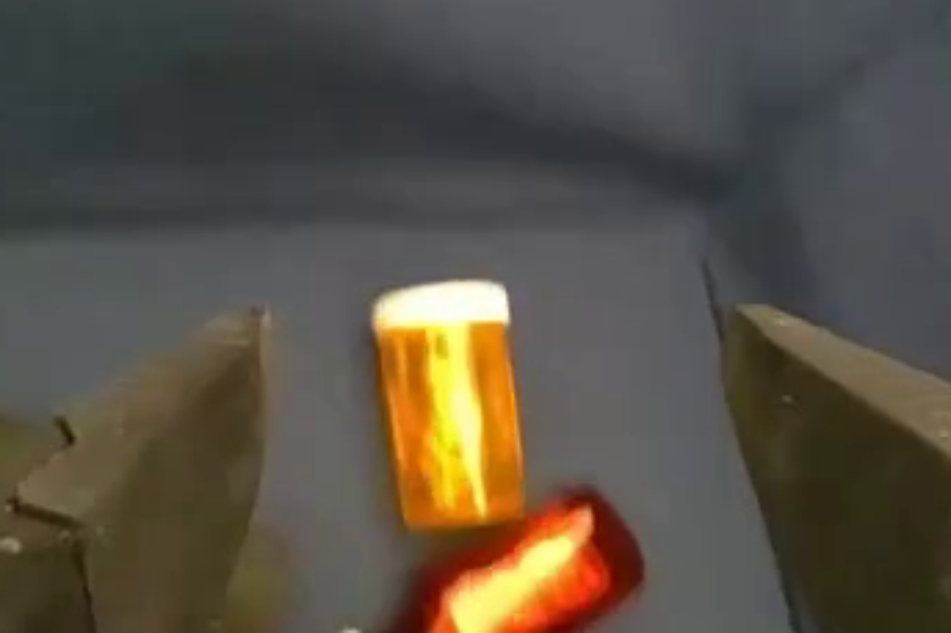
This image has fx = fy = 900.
Operator: Which way in the frame, right or left, does the red tube at column 521, row 579 need to be nudged to align with the gripper?
Options: right | left
Robot: left
Operator: How far should the white cap at column 443, row 305 move left/right, up/down and forward/back, in the camera's frame, to reach where the red tube at column 521, row 579 is?
Options: 0.9 inches right, then 3.1 inches up, then 1.1 inches back | 0.9 inches left, then 3.1 inches down, then 1.1 inches back | 0.9 inches left, then 3.1 inches up, then 1.1 inches back | 0.9 inches right, then 3.1 inches down, then 1.1 inches back
Robot: 0.9 inches right, then 3.1 inches down, then 1.1 inches back
